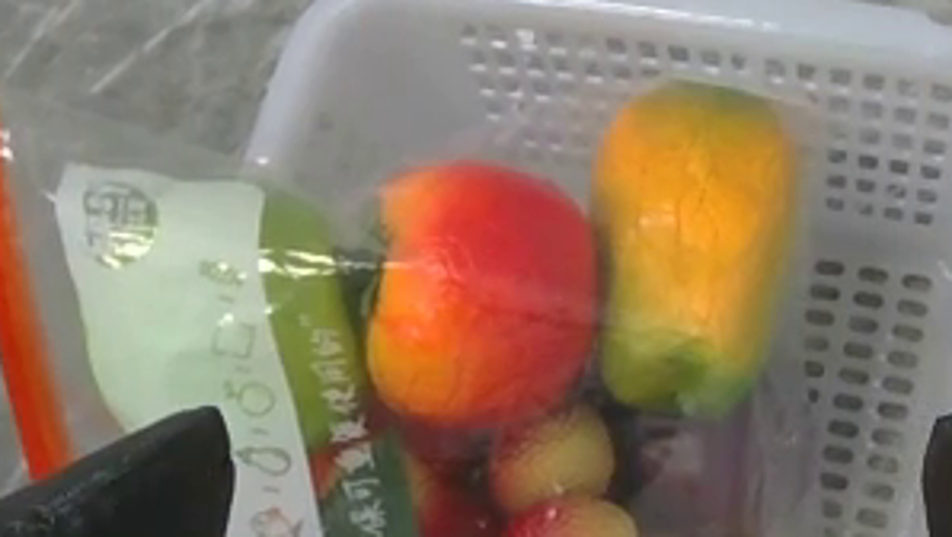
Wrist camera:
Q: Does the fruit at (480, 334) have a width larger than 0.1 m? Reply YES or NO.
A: NO
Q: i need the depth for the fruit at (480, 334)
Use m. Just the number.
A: 0.32
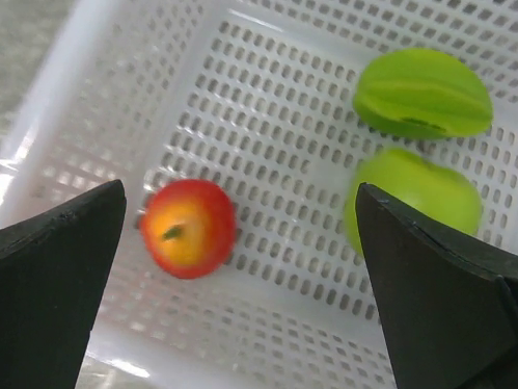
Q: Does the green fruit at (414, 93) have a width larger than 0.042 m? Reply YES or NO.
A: YES
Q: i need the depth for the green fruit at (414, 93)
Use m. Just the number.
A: 0.25
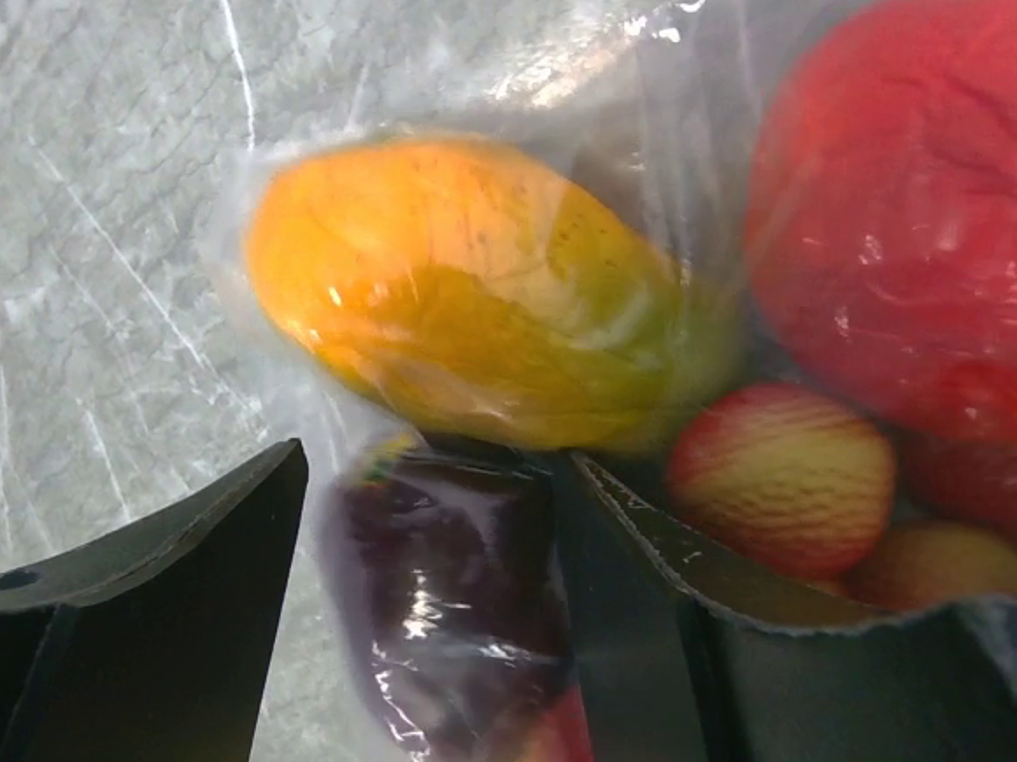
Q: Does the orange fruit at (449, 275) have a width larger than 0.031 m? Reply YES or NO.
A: YES
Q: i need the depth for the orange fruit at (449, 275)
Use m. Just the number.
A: 0.12
